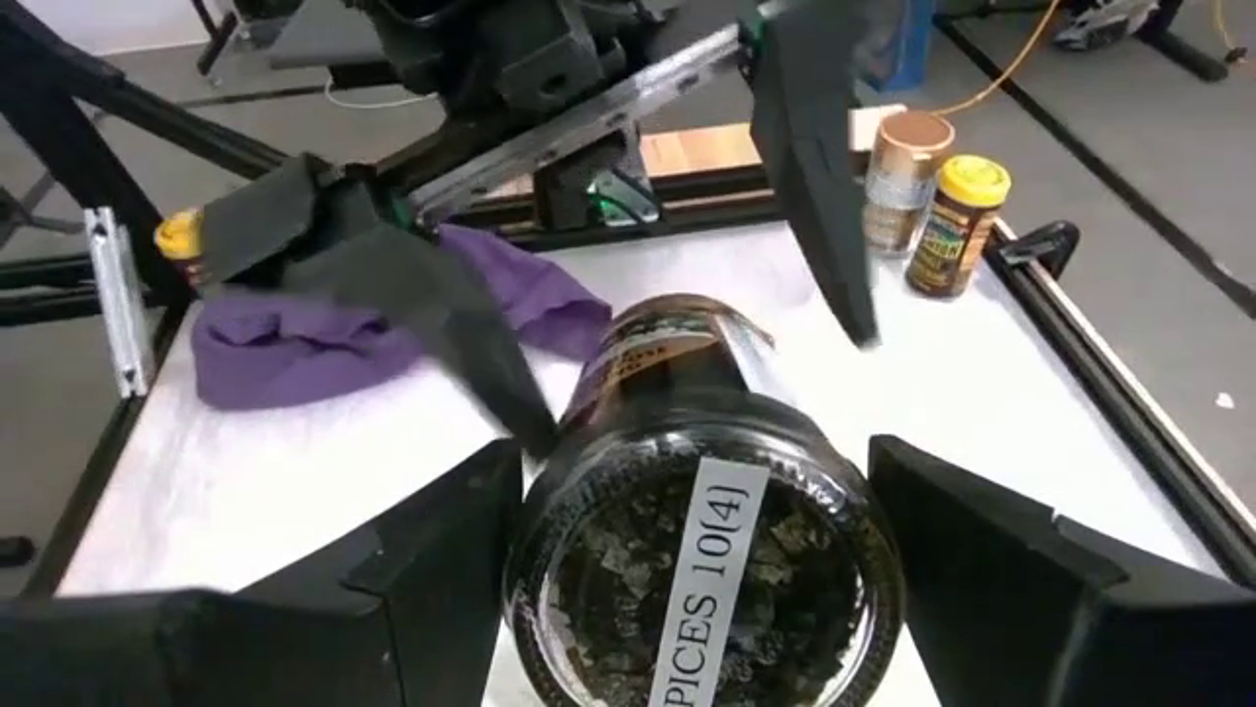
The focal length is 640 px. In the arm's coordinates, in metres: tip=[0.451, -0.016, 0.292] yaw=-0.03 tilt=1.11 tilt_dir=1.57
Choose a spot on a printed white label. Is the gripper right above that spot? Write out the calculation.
Printed white label: at (731, 482)
Spot straight below the gripper: (702, 463)
Offset right in the image ≈ 0.003 m
Offset up in the image ≈ -0.019 m
Image right, in the arm's axes = (cos(yaw), sin(yaw)) = (cos(-0.03), sin(-0.03)) = (1.000, -0.030)
Image up, in the arm's axes = (-sin(yaw), cos(yaw)) = (0.030, 1.000)
Move = offset right · image right + offset up · image up = 0.003 · (1.000, -0.030) + (-0.019) · (0.030, 1.000) = (0.002, -0.019) m
New position = tip + move = (0.451, -0.016) + (0.002, -0.019) = (0.453, -0.035) m
Length of the move = √(0.002² + (-0.019)²) = 0.019 m
Lined up (within 0.02 m)? 0.019 < 0.02, so yes
